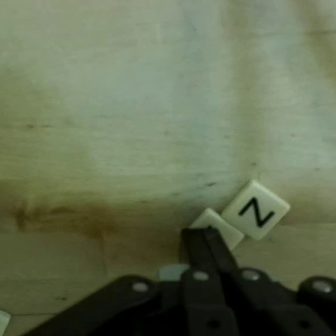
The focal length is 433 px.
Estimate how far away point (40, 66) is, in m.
0.147
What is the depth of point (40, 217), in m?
0.174
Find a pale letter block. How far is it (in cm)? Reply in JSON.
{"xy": [227, 232], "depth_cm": 17.2}
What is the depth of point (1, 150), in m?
0.161
